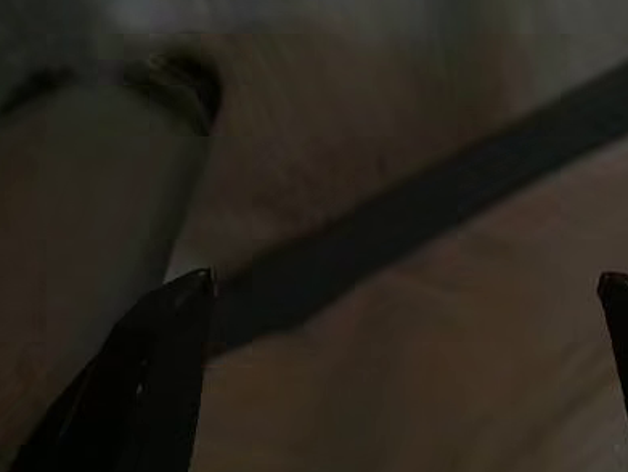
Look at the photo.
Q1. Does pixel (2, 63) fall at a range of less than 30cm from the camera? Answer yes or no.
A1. No

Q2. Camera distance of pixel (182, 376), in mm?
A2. 96mm

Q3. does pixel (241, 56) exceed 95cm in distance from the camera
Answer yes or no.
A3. No

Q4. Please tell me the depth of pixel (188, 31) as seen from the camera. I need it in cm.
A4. 52cm

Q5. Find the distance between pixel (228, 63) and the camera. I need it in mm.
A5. 537mm

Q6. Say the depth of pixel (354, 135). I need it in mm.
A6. 583mm

